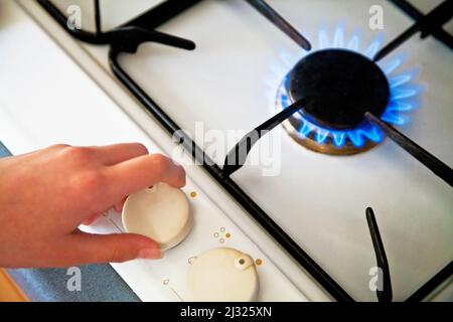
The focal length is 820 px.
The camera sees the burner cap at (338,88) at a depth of 59.0cm.
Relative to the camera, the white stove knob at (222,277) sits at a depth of 50.2cm.
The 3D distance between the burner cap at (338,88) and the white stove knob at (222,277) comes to 17.3cm.
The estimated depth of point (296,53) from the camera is 62.6cm.
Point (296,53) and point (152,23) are 11.2cm apart.
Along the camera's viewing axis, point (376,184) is 57.6cm out.
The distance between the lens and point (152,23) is 62.2cm.
